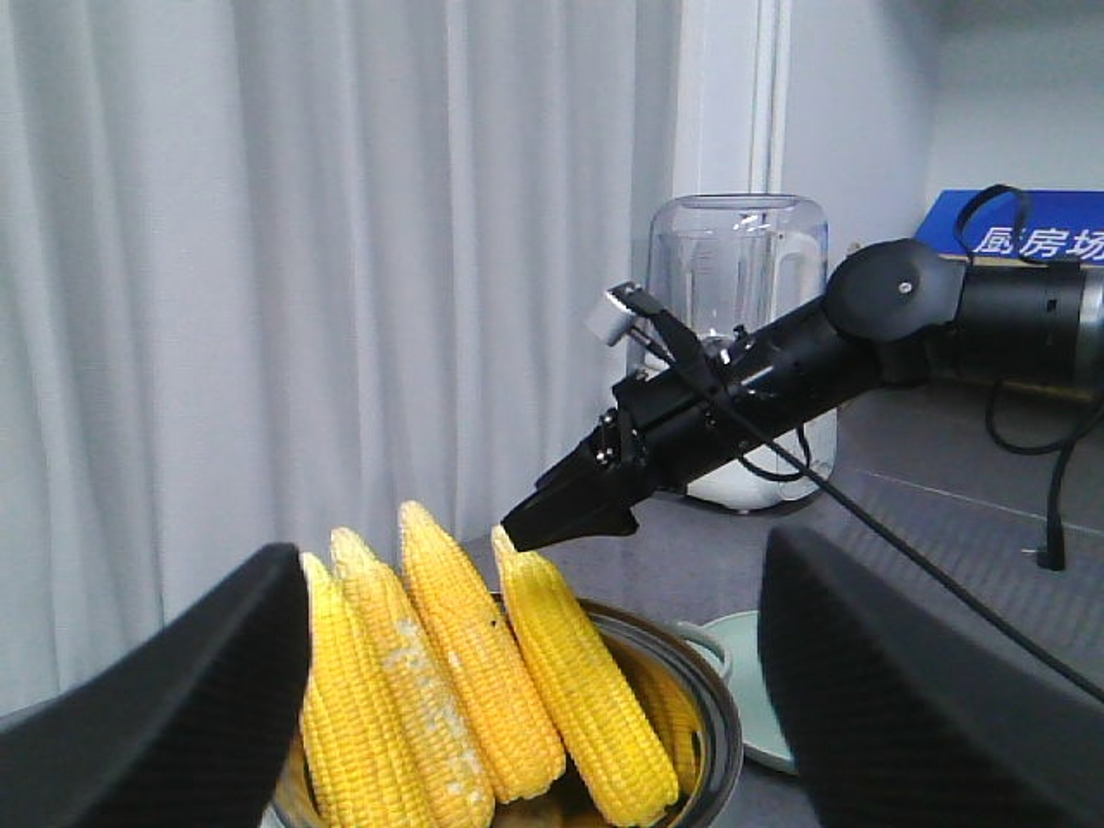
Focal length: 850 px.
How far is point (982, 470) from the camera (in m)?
1.136
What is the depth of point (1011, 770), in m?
0.064
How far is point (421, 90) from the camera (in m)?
0.806
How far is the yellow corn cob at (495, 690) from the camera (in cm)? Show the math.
Actual size ≈ 18.1 cm
Endpoints: (415, 502), (539, 794)
Size in pixels = √((539 - 415)² + (794 - 502)²) = 317 px
Distance = focal length · actual size / size in pixels = 850 · 18.1 / 317 = 48.5 cm
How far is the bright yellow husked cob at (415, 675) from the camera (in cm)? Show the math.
Actual size ≈ 2.9 cm
Endpoints: (390, 686), (440, 666)
Size in pixels = √((440 - 390)² + (686 - 666)²) = 54 px
Distance = focal length · actual size / size in pixels = 850 · 2.9 / 54 = 45.6 cm
